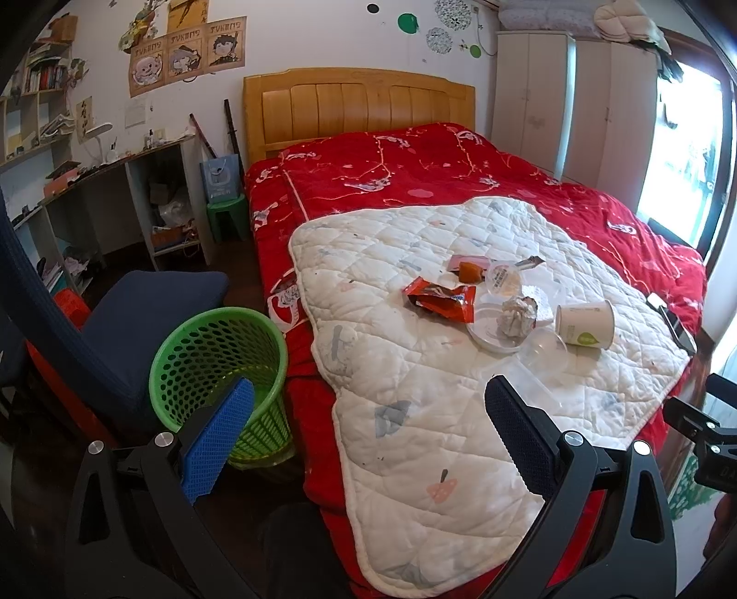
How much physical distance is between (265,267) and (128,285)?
17.30 inches

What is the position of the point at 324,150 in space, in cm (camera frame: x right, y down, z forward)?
(-25.2, -81.5, 141.3)

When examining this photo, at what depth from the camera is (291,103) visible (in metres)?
1.44

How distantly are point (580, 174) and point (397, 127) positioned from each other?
55.46 inches

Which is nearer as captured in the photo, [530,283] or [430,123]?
[530,283]

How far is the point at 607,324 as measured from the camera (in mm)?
280

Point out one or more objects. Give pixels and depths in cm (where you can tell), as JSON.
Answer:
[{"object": "green mesh bin", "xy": [217, 364]}, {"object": "dark blue chair", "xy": [134, 323], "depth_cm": 48.6}]

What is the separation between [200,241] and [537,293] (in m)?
1.62

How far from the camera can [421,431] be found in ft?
0.84

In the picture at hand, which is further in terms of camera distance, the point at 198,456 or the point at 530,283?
the point at 530,283

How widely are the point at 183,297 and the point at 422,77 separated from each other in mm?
2123

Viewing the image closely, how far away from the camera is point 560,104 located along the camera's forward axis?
139.5 cm

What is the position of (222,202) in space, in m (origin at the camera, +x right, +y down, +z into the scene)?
(-0.941, -0.602, 1.566)

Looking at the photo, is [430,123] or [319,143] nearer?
[319,143]

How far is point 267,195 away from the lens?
109.2 cm

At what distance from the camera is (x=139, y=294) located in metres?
0.57

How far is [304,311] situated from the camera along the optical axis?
19.26 inches

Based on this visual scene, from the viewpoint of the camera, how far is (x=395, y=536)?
0.18 meters
